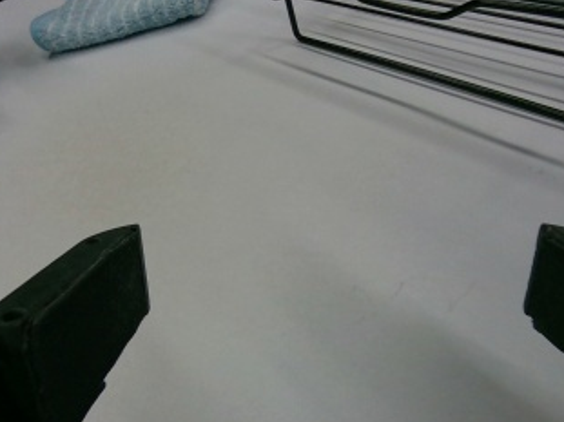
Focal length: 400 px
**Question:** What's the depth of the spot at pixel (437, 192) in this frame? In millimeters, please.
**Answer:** 167 mm

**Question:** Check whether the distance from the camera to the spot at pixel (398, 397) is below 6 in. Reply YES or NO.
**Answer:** YES

